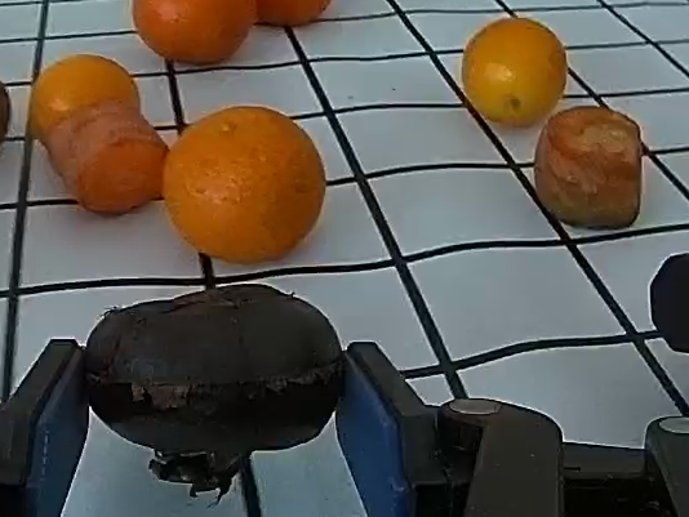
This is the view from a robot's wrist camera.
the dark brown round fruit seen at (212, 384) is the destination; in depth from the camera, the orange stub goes closer
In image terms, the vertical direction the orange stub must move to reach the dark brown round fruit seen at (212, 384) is down.
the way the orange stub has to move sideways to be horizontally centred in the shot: right.
